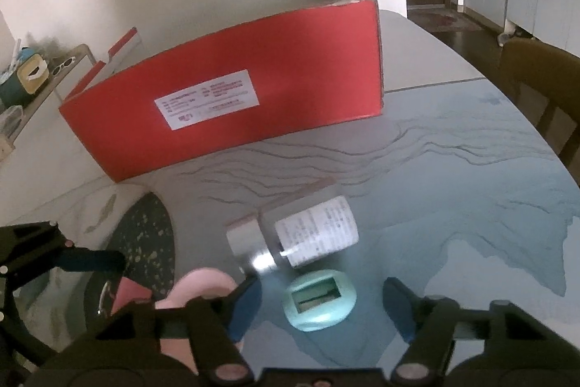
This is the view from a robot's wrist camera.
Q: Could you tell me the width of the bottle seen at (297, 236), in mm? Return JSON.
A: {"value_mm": 37}
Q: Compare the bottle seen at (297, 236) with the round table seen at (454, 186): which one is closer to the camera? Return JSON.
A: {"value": "bottle"}
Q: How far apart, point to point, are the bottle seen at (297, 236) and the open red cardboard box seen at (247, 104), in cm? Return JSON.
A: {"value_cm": 12}
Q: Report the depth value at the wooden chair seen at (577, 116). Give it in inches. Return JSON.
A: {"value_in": 10}
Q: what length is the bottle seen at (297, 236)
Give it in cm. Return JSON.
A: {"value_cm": 6}
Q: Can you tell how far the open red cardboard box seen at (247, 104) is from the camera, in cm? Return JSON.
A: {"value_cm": 22}
